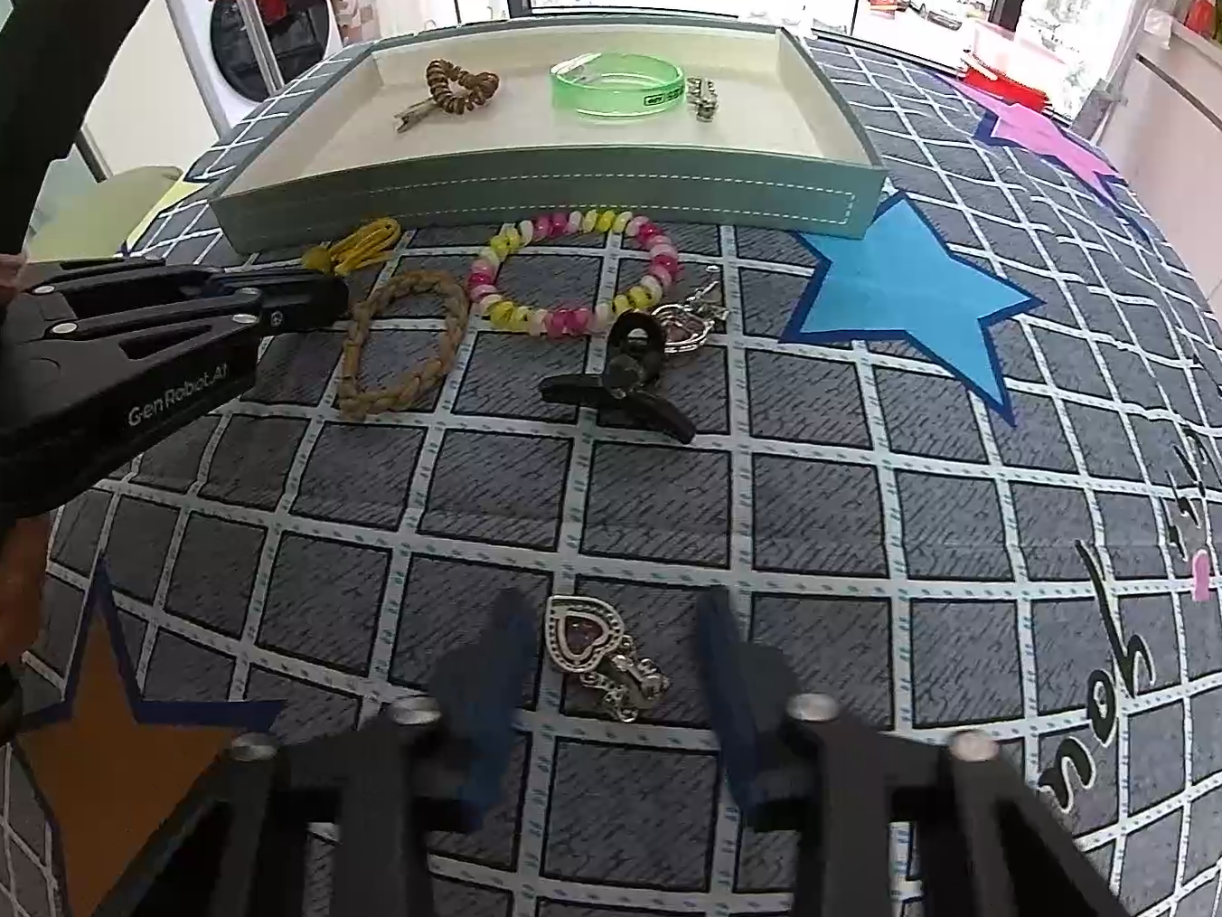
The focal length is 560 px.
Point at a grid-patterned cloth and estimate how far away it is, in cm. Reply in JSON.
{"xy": [887, 532], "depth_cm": 13.6}
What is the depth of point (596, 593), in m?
0.13
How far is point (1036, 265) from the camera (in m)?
0.20
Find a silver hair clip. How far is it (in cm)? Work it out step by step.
Location: (586, 638)
Opposite edges: (573, 674), (625, 632)
Size in pixels = √((625 − 573)² + (674 − 632)²) = 67 px
Actual size ≈ 1.5 cm
Depth = focal length × actual size ÷ size in pixels = 560 × 1.5 ÷ 67 = 12.5 cm
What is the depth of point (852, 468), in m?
0.15
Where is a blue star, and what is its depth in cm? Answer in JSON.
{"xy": [897, 282], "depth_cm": 18.7}
